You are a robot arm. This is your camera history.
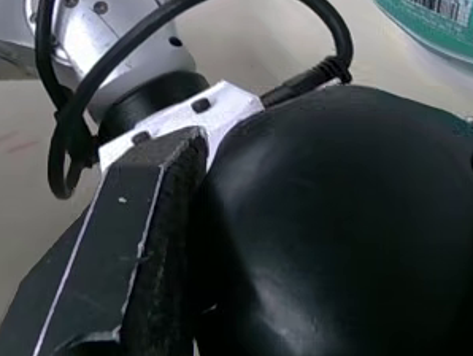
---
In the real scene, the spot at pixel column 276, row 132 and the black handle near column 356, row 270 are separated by 24 mm, point to point.
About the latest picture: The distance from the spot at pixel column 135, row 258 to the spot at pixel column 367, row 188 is 29 mm.
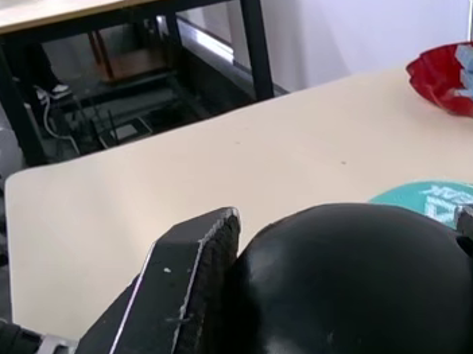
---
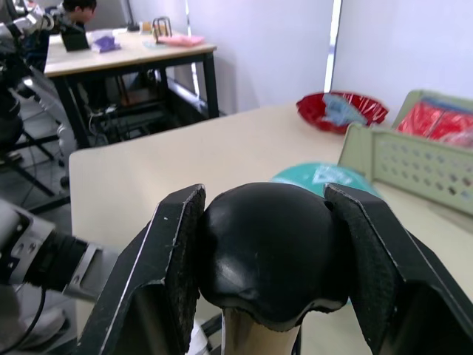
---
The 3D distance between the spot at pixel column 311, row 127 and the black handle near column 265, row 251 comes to 763 mm.
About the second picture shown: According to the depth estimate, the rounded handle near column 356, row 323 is 68 mm from the camera.
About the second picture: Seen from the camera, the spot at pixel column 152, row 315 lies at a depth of 66 mm.
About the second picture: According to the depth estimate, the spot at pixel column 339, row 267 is 75 mm from the camera.
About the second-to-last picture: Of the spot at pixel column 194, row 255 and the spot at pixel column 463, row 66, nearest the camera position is the spot at pixel column 194, row 255.
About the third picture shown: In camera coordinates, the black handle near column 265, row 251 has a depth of 70 mm.
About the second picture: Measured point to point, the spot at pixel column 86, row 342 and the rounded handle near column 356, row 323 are 34 mm apart.
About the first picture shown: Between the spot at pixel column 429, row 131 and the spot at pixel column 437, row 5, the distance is 151 mm.
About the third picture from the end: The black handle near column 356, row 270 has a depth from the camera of 72 mm.
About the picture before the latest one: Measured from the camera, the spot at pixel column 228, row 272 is 88 mm away.
